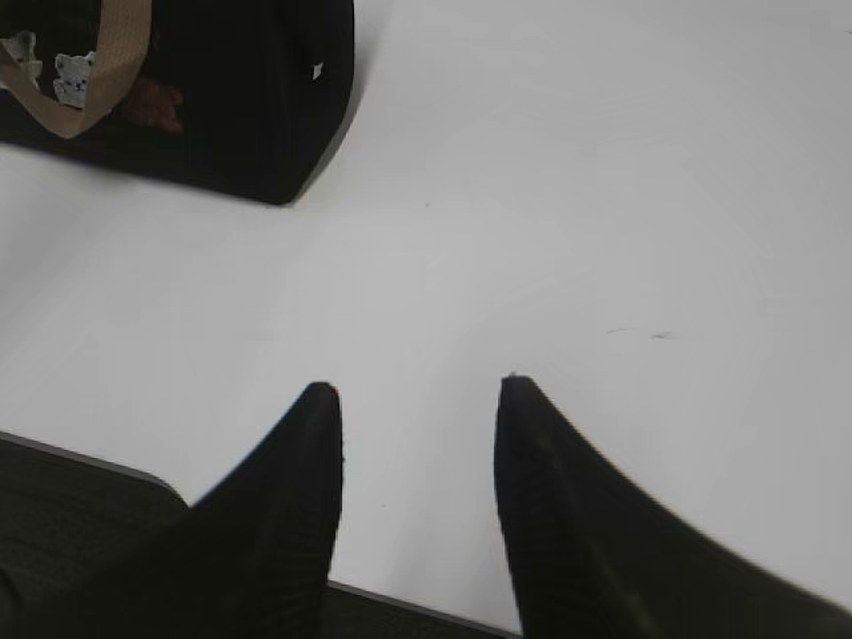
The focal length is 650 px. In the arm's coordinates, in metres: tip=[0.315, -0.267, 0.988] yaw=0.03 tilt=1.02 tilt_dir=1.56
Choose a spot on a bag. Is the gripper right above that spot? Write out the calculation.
Bag: pixel (222, 96)
Spot straight below the gripper: (390, 618)
Gap right in the image ≈ -0.102 m
Gap up in the image ≈ 0.266 m
Image right, in the arm's axes = (cos(yaw), sin(yaw)) = (cos(0.03), sin(0.03)) = (1.000, 0.030)
Image up, in the arm's axes = (-sin(yaw), cos(yaw)) = (-0.030, 1.000)
Move = gap right · image right + gap up · image up = -0.102 · (1.000, 0.030) + 0.266 · (-0.030, 1.000) = (-0.110, 0.263) m
Target = tip + move = (0.315, -0.267) + (-0.110, 0.263) = (0.205, -0.004) m
Length of the move = √((-0.110)² + 0.263²) = 0.285 m
Lined up (within 0.02 m)? 0.285 ≥ 0.02, so no
